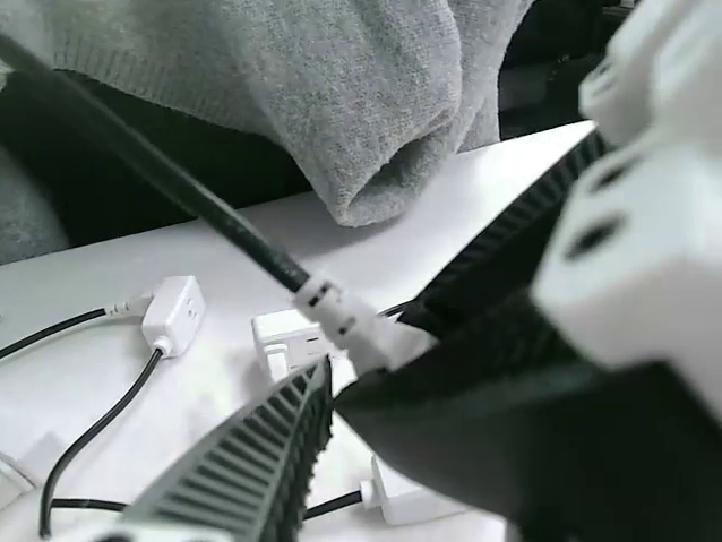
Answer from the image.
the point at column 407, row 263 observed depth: 31.6cm
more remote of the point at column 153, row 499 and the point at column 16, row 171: the point at column 16, row 171
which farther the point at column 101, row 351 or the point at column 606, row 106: the point at column 101, row 351
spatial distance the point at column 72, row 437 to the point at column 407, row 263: 19.8cm
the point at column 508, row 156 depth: 41.3cm
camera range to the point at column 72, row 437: 23.1cm
